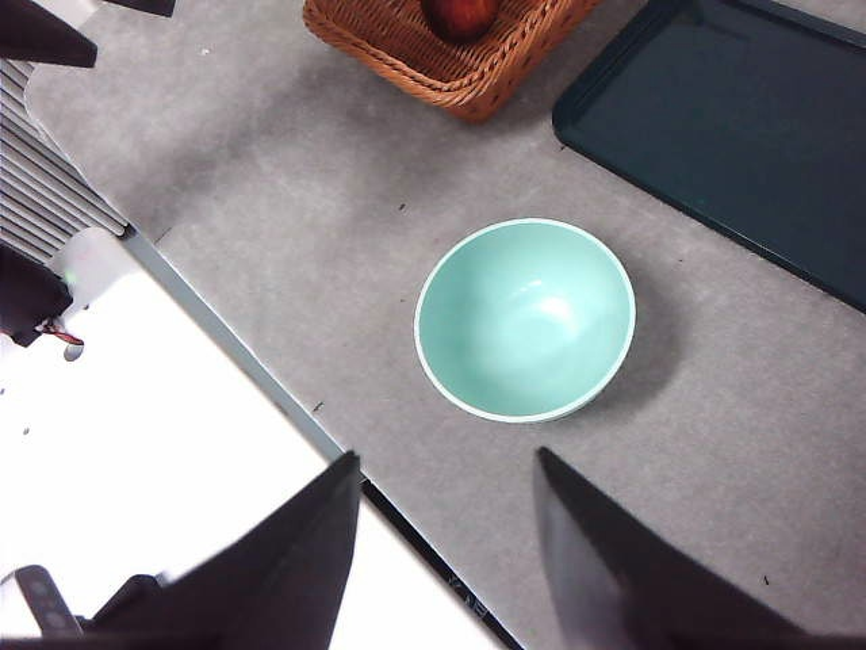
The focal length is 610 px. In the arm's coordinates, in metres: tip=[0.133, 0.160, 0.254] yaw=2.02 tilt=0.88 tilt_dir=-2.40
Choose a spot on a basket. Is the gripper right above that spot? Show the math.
Basket: at (447, 61)
Spot straight below the gripper: (587, 570)
Gap right in the image: about -0.072 m
Gap up in the image: about 0.374 m
Image right, in the arm's axes = (cos(yaw), sin(yaw)) = (cos(2.02), sin(2.02)) = (-0.434, 0.901)
Image up, in the arm's axes = (-sin(yaw), cos(yaw)) = (-0.901, -0.434)
Move = gap right * image right + gap up * image up = -0.072 * (-0.434, 0.901) + 0.374 * (-0.901, -0.434) = (-0.306, -0.227) m
Target = tip + move = (0.133, 0.160) + (-0.306, -0.227) = (-0.173, -0.067) m
Distance to move = sqrt((-0.306)^2 + (-0.227)^2) = 0.381 m
Lined up (within 0.02 m)? 0.381 >= 0.02, so no
